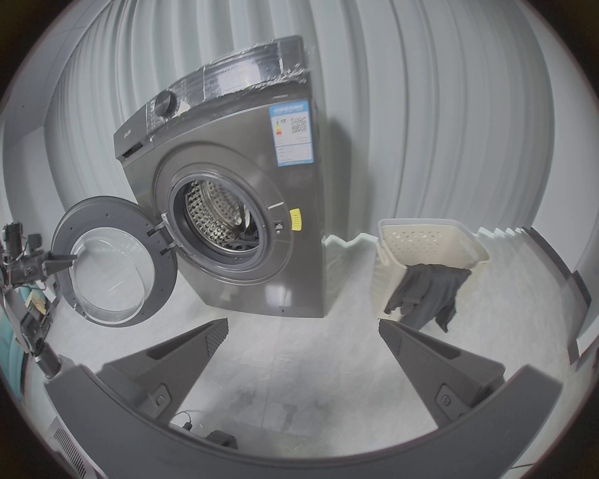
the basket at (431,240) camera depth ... 574 mm
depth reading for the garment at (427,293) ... 361 mm
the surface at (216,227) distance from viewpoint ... 646 mm
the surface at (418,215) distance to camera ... 869 mm
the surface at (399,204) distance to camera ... 888 mm
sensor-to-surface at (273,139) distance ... 268 mm
